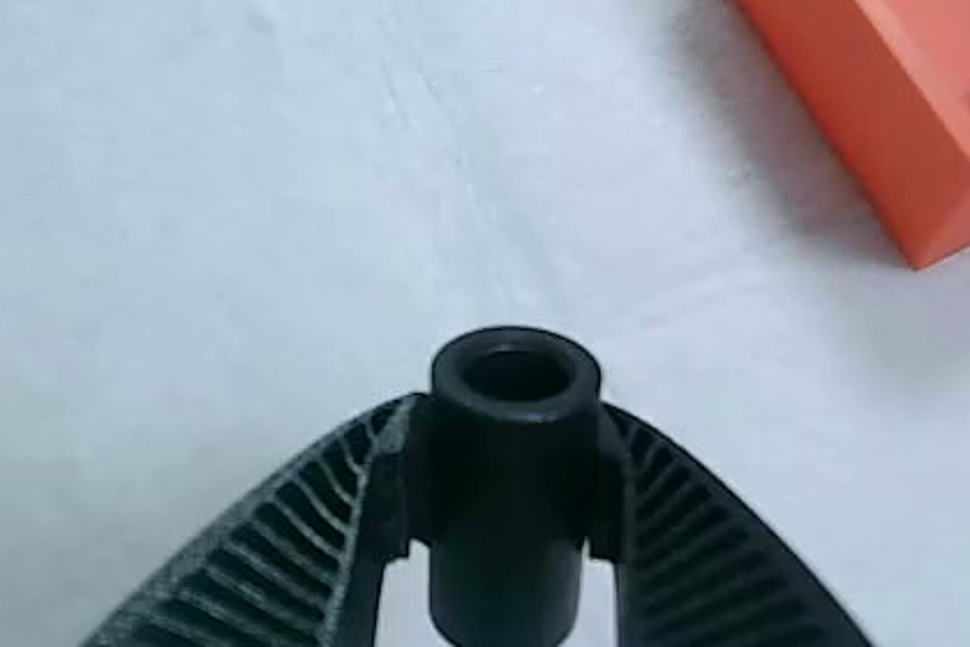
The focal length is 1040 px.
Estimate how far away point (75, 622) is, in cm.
22.7
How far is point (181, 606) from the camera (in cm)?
9.3
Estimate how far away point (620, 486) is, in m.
0.118
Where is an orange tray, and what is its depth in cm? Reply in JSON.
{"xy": [834, 26], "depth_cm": 21.9}
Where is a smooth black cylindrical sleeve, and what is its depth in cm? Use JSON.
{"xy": [513, 518], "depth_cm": 12.3}
